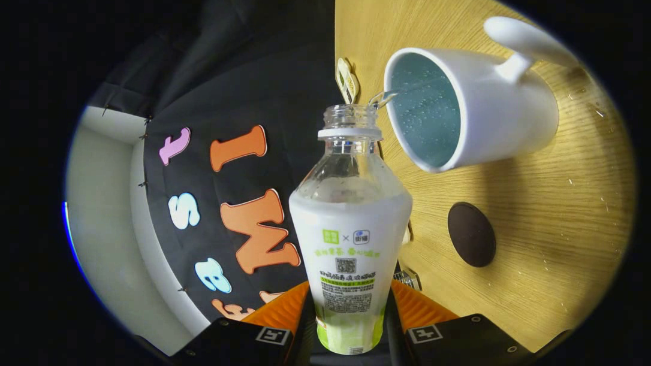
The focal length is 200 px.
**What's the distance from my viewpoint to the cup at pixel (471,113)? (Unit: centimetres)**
7

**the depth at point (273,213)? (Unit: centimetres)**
76

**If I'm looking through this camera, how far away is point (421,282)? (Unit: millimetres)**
466

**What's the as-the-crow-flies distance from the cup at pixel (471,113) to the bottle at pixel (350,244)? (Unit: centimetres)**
9

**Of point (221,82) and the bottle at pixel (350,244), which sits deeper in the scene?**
point (221,82)

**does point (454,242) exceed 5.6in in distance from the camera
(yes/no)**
yes

